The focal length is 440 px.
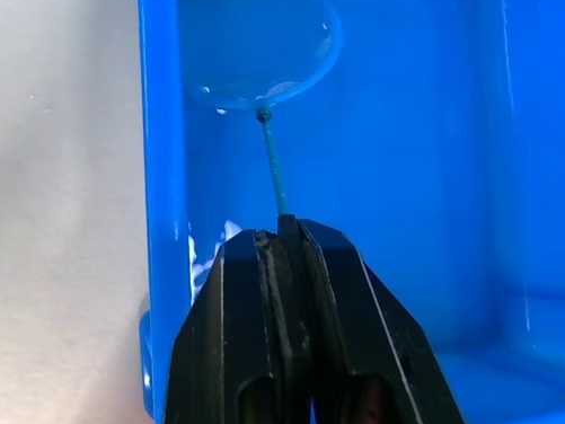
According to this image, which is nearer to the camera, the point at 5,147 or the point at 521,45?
the point at 5,147

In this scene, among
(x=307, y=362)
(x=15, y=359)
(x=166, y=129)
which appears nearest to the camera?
(x=307, y=362)

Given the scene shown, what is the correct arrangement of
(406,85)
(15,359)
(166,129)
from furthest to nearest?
1. (406,85)
2. (15,359)
3. (166,129)

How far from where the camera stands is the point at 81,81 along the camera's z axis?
0.571ft

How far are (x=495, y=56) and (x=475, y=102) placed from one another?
1.07 inches

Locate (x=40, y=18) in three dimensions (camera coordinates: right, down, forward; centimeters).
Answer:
(-9.8, -7.8, 17.1)

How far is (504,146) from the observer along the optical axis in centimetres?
22.8

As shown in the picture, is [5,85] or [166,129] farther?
[5,85]

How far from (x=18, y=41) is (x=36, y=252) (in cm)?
8.4

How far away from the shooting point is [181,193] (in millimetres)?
99

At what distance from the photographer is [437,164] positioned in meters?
0.21

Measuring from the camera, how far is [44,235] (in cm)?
16.4

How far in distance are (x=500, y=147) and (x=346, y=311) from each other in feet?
0.66

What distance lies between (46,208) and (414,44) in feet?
0.59

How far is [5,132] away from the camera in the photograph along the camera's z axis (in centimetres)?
16.2

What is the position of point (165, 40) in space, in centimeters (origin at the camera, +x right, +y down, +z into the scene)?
(-2.7, -4.0, 10.1)

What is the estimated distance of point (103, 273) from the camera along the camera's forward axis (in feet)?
0.56

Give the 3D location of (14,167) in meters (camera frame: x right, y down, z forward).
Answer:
(-0.104, -0.017, 0.162)

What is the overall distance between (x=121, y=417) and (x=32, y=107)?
0.421 ft

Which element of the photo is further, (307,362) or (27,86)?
(27,86)

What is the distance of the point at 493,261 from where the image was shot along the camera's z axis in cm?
22.2

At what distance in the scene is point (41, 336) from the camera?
160 millimetres

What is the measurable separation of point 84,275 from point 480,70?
0.696 feet
